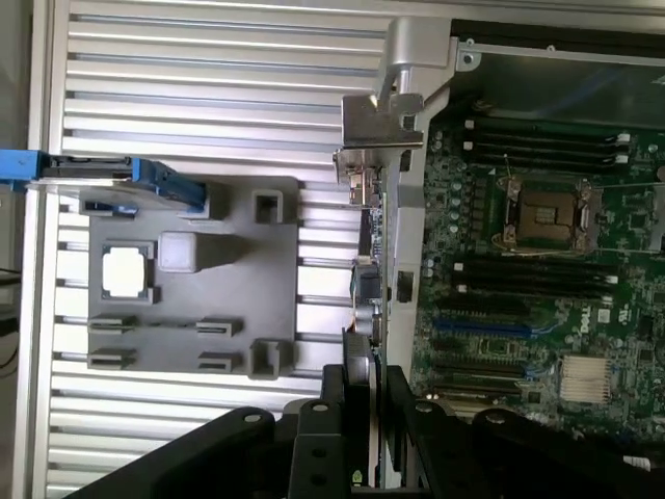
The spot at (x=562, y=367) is 19 mm above the table.
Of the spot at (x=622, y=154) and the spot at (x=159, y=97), the spot at (x=622, y=154) is higher.
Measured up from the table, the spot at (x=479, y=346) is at 16 mm.
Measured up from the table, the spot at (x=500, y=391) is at 18 mm.
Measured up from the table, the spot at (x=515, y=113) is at 26 mm.
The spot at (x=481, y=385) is 18 mm above the table.
